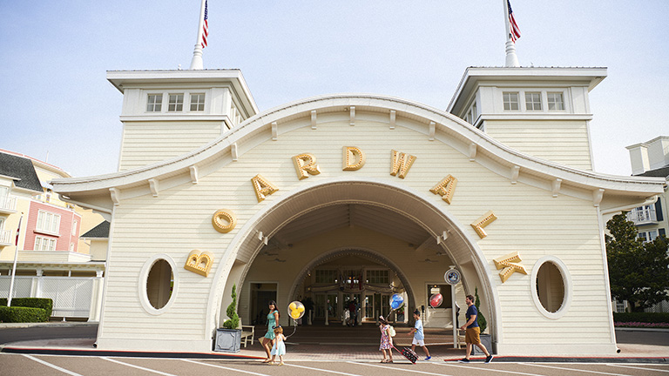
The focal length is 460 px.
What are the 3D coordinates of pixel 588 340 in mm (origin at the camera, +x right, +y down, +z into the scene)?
(7481, 4504, 13477)

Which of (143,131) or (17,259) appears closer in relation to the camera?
(143,131)

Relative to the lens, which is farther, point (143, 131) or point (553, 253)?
point (143, 131)

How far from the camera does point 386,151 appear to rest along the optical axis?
15.0 metres

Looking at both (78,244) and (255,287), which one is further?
(78,244)

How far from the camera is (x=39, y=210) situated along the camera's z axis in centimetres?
3831

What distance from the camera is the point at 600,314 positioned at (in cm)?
1362

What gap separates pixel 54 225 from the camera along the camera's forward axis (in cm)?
3981

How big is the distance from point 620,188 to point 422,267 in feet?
46.7

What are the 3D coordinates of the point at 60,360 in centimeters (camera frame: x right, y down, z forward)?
(-715, 451, 1194)

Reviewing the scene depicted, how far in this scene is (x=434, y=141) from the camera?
15.1 meters

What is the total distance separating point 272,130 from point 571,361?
11.2 m

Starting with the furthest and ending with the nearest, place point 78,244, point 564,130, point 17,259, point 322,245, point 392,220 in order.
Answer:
point 78,244
point 17,259
point 322,245
point 392,220
point 564,130

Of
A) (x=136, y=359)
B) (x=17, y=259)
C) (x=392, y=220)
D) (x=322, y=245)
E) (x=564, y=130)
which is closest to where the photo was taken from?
(x=136, y=359)

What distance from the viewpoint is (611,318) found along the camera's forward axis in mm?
13523

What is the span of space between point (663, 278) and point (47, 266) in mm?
39036

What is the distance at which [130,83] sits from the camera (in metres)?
19.8

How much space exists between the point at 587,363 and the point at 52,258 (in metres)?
33.4

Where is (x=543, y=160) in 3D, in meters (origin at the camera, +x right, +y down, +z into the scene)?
(6.46, -0.85, 14.10)

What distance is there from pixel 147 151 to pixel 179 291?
785 centimetres

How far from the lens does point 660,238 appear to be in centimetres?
2855

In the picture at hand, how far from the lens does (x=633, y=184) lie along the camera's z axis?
1392cm

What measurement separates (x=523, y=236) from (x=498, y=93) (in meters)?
7.55
